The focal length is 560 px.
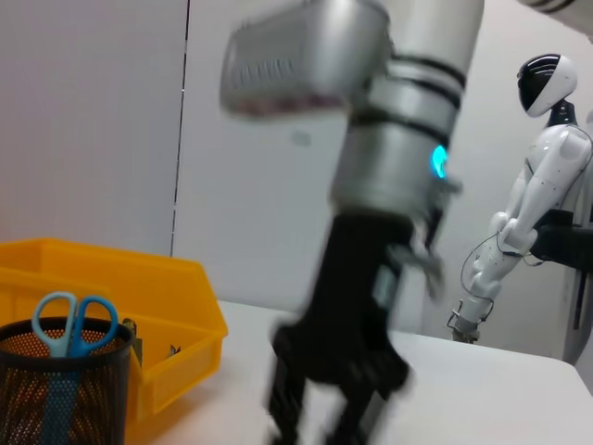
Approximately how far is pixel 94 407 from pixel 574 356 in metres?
1.891

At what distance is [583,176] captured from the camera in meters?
1.839

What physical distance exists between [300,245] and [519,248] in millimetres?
1248

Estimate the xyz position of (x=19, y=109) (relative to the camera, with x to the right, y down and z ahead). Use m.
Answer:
(-0.275, -0.117, 0.579)

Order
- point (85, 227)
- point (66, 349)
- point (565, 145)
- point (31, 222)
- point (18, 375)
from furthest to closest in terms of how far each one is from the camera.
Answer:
point (565, 145) > point (85, 227) > point (31, 222) > point (66, 349) > point (18, 375)

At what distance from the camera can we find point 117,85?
2.390ft

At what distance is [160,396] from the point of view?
16.32 inches

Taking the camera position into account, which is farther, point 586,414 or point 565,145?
point 565,145

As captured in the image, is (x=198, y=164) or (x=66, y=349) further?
(x=198, y=164)

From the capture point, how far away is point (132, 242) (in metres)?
0.808

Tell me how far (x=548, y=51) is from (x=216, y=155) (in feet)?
6.331

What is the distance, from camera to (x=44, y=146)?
0.619 m

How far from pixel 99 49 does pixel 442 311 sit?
2.094 meters

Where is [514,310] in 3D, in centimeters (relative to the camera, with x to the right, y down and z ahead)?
(96.0, 36.7, 243.4)

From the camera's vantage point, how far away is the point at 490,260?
6.232ft

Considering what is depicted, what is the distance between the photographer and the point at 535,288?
2.406 meters

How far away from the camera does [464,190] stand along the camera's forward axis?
7.918ft

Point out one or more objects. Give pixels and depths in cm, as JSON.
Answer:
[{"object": "blue-handled scissors", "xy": [72, 320], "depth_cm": 36.0}, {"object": "yellow bin", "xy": [157, 297], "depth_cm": 52.9}]
